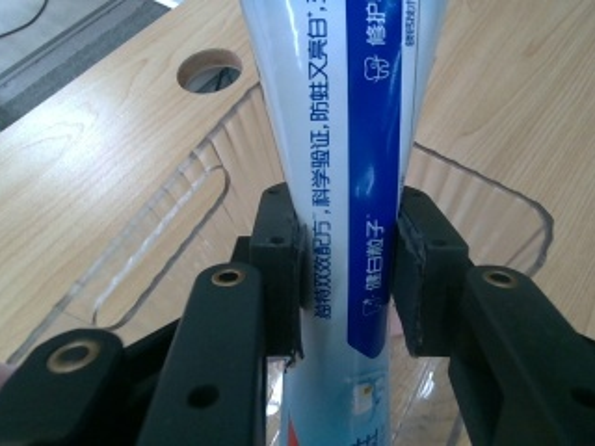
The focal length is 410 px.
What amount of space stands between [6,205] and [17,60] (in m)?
1.375

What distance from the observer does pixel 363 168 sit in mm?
82

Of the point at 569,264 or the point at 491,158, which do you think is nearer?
the point at 569,264

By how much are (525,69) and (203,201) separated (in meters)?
0.233

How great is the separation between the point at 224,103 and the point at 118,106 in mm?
77

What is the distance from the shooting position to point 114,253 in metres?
0.232

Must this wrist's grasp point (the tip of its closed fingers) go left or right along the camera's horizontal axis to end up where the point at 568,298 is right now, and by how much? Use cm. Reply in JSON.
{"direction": "right", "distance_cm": 11.7}

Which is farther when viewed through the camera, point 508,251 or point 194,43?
point 194,43

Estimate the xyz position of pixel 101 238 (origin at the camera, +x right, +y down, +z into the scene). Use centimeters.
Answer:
(-11.3, 0.9, 23.8)

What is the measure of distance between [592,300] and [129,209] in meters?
0.255

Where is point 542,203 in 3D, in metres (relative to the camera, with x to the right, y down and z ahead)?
(0.136, -0.011, 0.217)

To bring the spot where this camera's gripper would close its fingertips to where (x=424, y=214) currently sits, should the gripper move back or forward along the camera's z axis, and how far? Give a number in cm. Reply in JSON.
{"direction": "back", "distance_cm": 1.8}

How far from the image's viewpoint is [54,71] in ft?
4.184

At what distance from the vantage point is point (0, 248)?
24.2 centimetres

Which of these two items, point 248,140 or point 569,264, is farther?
point 248,140

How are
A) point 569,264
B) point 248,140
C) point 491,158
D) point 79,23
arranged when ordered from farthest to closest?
point 79,23 > point 248,140 > point 491,158 > point 569,264

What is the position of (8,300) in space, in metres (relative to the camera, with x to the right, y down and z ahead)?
(-0.157, 0.042, 0.225)

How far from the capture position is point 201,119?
0.277 meters

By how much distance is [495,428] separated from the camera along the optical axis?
0.062m

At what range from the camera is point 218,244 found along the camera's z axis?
227 millimetres

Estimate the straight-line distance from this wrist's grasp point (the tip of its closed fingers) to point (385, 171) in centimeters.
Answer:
3.1

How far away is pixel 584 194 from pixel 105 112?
0.311m

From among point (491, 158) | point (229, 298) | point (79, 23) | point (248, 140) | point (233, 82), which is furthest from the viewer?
point (79, 23)

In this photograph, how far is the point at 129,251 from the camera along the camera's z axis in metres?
0.231

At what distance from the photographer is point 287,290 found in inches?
3.18

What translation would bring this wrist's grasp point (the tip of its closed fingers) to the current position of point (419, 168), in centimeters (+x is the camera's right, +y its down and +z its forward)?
(5.8, -3.5, 12.7)

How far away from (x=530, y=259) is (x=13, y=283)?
279 millimetres
